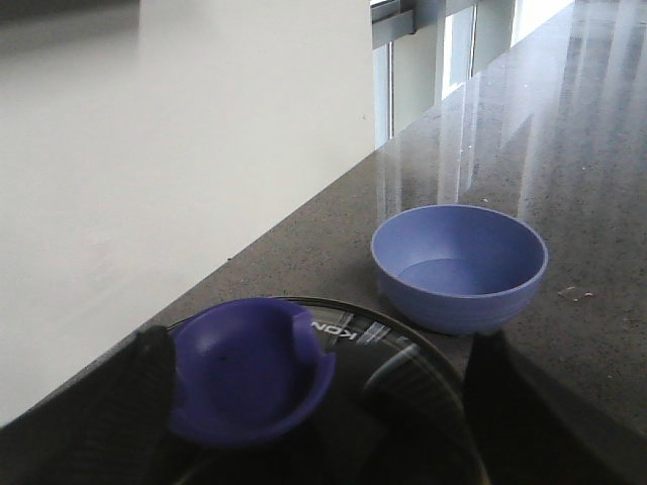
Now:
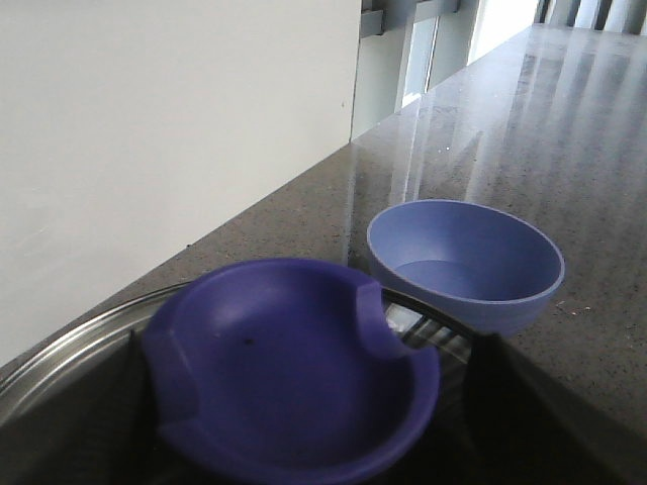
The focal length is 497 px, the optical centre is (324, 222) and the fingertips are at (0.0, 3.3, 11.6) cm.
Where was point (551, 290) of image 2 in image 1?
[531, 282]
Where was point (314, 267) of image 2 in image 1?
[267, 304]
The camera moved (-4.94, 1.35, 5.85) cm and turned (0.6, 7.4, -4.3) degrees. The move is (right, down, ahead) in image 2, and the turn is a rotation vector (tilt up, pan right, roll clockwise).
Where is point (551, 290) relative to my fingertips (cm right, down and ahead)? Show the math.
In image 1: (531, 282)
Lens distortion: small
Corrected for the turn = (531, 282) rotated by (-0.6, -7.4, 4.3) degrees = (454, 297)
Shift in x = 454 − 551 = -97 px
Pixels from centre = 454 − 324 = 130 px
Depth = (focal length × move right − pixels from centre × move ahead) ÷ shift = (497 × (-4.94) − 130 × 5.85) ÷ (-97) = (-2455.18 − 760.5) ÷ (-97) = -3215.68 ÷ (-97) = 33.2 cm
Right of the camera ≈ 15.0 cm
Down from the camera ≈ 4.5 cm
Offset = (right, down, depth) − fingertips = (15.0, 4.5, 33.2) − (0.0, 3.3, 11.6) = (15.0, 1.2, 21.6) cm
Is that point where the fingertips would close? no
